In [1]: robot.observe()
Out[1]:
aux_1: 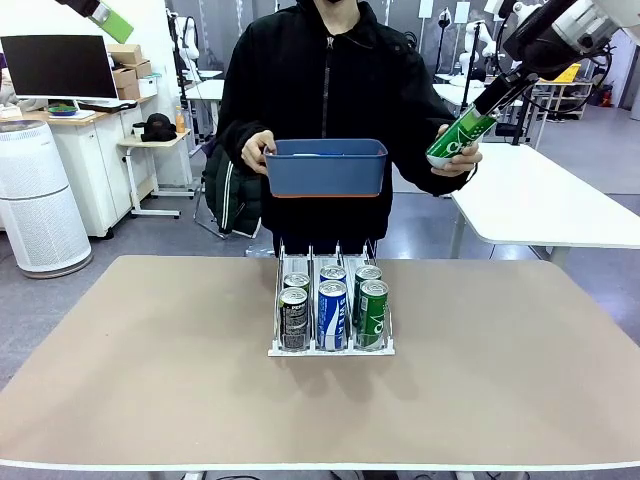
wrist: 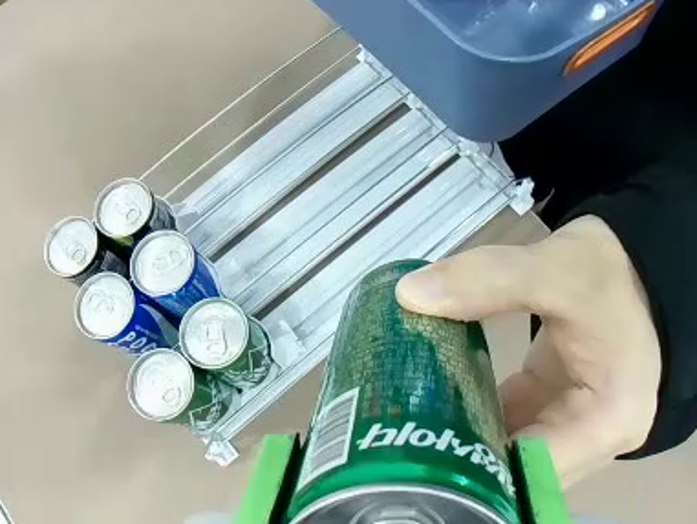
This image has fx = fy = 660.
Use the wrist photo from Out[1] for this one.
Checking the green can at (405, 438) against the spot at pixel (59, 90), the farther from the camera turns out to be the spot at pixel (59, 90).
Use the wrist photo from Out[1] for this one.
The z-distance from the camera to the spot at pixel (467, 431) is 0.149 m.
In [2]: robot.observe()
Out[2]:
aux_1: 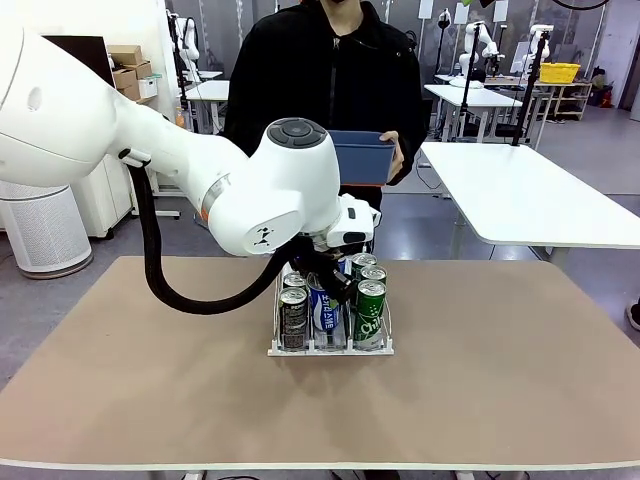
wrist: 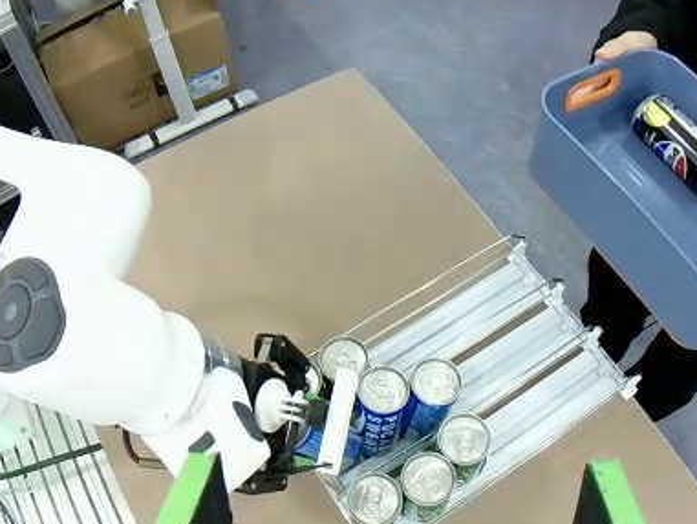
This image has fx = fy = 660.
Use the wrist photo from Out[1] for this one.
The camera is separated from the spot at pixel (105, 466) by 0.578 m.
